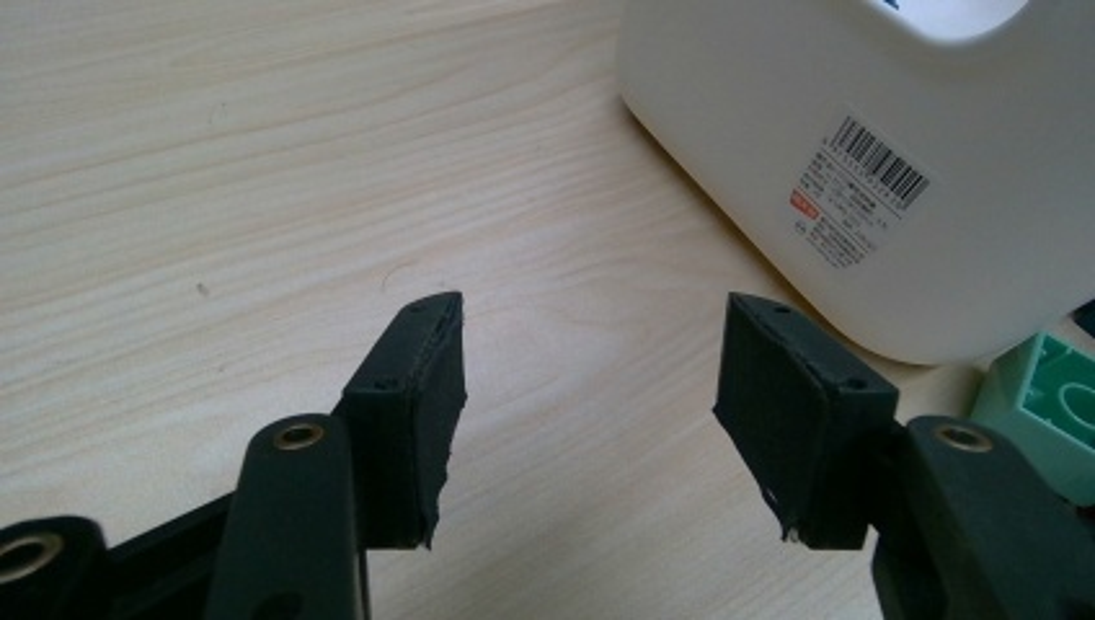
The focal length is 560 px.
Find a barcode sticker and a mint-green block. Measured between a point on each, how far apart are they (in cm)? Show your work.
Barcode sticker: at (856, 192), depth ~ 13.7 cm
Mint-green block: at (1036, 399), depth ~ 14.6 cm
Gap in the image plane ~ 7.4 cm
Depth gap = 14.6 - 13.7 = 0.9 cm
Distance = sqrt(gap in the image plane**2 + depth gap**2) = sqrt(7.4**2 + 0.9**2) = 7.5 cm
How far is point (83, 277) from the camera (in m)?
0.165
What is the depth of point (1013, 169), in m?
0.108
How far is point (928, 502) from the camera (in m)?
0.061
